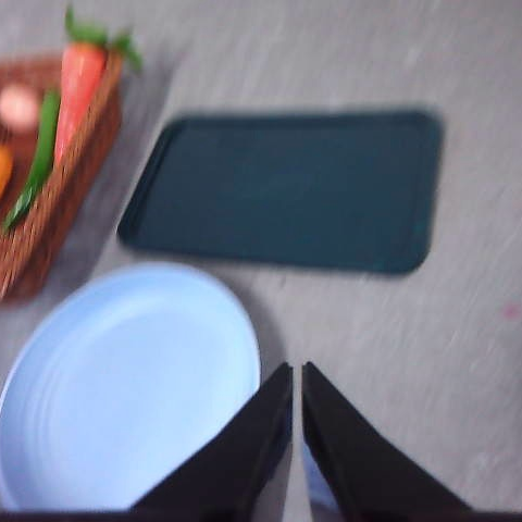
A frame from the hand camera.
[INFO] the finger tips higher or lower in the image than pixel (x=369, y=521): higher
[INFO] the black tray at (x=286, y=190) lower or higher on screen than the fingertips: higher
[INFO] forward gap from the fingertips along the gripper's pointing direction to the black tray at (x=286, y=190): 30.4 cm
